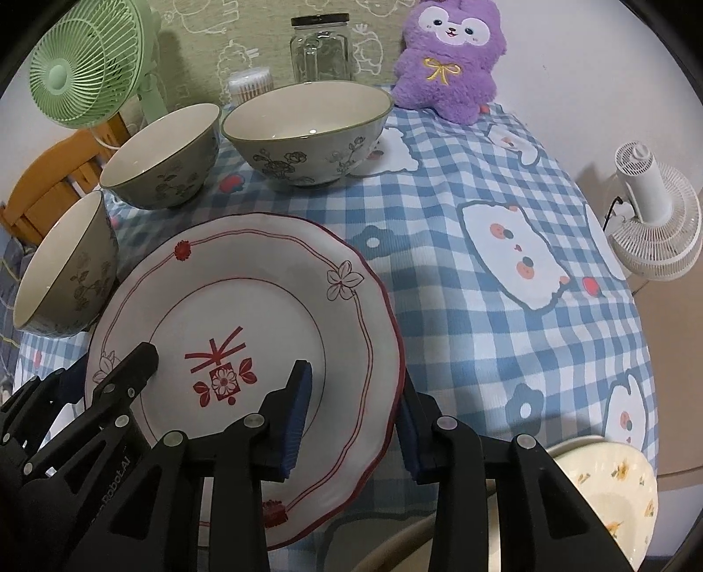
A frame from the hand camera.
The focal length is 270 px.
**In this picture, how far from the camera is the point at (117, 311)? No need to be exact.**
approx. 0.12 m

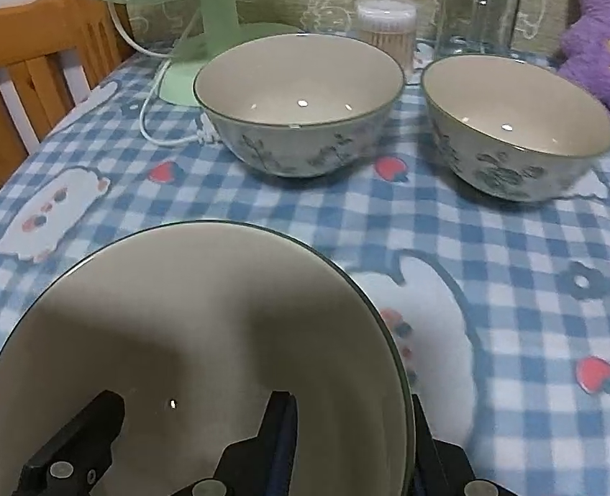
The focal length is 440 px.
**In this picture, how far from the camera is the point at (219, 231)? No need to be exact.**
approx. 0.14 m

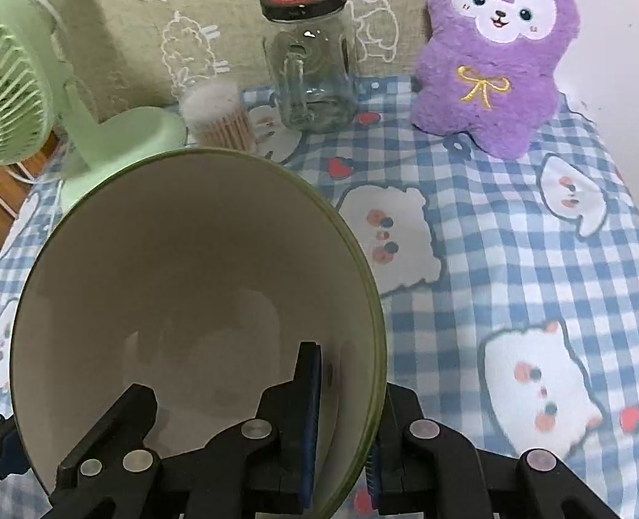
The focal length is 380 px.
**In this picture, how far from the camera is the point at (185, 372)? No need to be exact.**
approx. 0.15 m

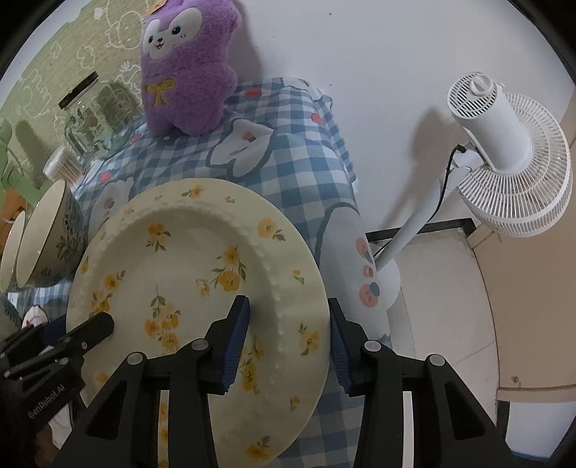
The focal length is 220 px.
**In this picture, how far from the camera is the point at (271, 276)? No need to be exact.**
approx. 0.11 m

